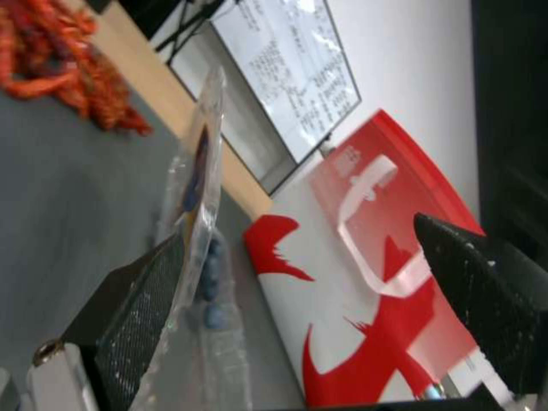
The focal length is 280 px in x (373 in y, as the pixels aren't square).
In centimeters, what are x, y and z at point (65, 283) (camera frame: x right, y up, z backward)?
(-13.3, -3.6, -17.5)

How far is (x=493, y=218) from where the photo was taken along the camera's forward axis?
4.872 metres

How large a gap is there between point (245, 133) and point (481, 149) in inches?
141.59

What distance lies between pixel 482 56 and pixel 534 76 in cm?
84.1

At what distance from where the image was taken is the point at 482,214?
4.826 metres

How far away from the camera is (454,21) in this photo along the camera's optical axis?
3040mm

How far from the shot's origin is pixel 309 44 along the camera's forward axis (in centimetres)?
260.5

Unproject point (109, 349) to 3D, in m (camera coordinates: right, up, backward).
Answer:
(-0.040, -0.026, -0.067)

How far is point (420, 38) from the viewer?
3.025m

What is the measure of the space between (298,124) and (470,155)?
2929 mm

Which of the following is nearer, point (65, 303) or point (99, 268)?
point (65, 303)

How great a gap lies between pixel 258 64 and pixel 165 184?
2399mm

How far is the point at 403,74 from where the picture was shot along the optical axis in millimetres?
3187

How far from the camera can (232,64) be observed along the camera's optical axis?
2763 millimetres

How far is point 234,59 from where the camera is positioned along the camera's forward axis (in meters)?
2.460

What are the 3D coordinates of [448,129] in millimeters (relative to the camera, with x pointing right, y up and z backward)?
(2399, 810, -3786)

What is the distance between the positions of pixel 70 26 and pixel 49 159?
0.134 meters

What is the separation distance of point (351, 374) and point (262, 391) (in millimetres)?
127

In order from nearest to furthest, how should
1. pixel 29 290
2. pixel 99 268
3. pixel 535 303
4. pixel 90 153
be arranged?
pixel 535 303 < pixel 29 290 < pixel 99 268 < pixel 90 153

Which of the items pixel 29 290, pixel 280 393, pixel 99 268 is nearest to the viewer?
pixel 29 290

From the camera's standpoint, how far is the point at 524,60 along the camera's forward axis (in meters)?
3.485

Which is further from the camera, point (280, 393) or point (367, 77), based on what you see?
point (367, 77)

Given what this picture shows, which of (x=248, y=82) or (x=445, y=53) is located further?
(x=445, y=53)
